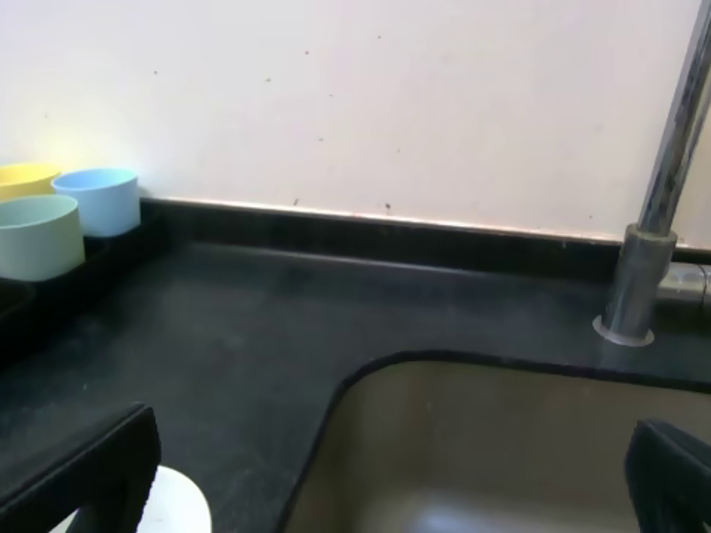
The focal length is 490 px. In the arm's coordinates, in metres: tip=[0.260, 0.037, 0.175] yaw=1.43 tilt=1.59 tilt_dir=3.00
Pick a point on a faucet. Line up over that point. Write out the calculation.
Faucet: pixel (652, 280)
Where the gripper would land: below the image
Error right in the image ≈ 0.195 m
Error up in the image ≈ 0.260 m
Image right, in the arm's axes = (cos(yaw), sin(yaw)) = (cos(1.43), sin(1.43)) = (0.140, 0.990)
Image up, in the arm's axes = (-sin(yaw), cos(yaw)) = (-0.990, 0.140)
Move = error right · image right + error up · image up = 0.195 · (0.140, 0.990) + 0.260 · (-0.990, 0.140) = (-0.230, 0.229) m
Goal = tip + move = (0.260, 0.037) + (-0.230, 0.229) = (0.030, 0.266) m
Distance to move = √((-0.230)² + 0.229²) = 0.325 m
Lined up to begin with (within 0.02 m)? 0.325 ≥ 0.02, so no
